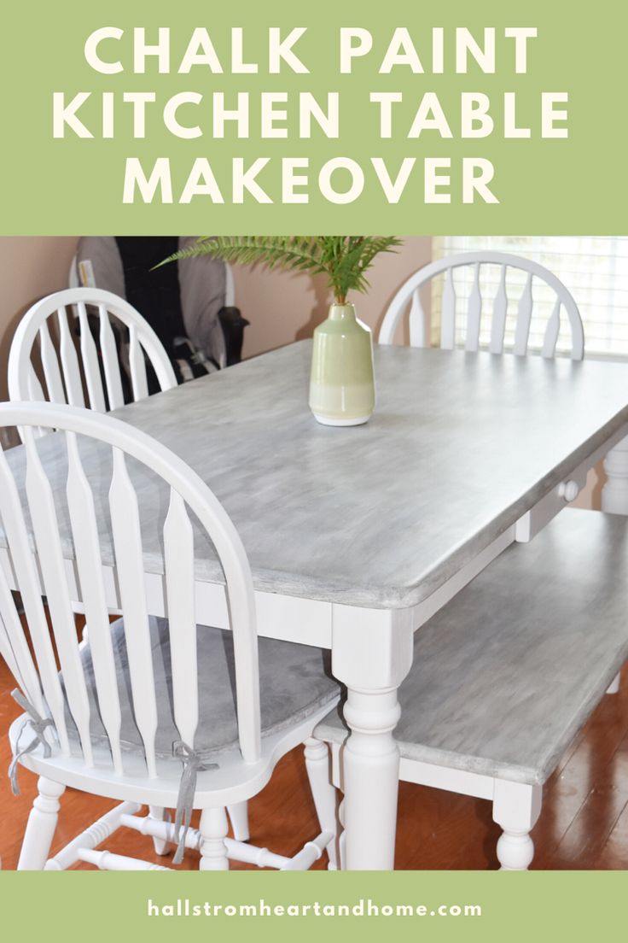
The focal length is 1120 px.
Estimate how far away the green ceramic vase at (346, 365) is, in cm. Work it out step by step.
Endpoints: (342, 304), (341, 426)
Real span ≈ 21.5 cm
Apparent span = √((342 - 341)² + (426 - 304)²) = 122 px
Distance = focal length × real span / apparent span = 1120 × 21.5 / 122 = 197.4 cm
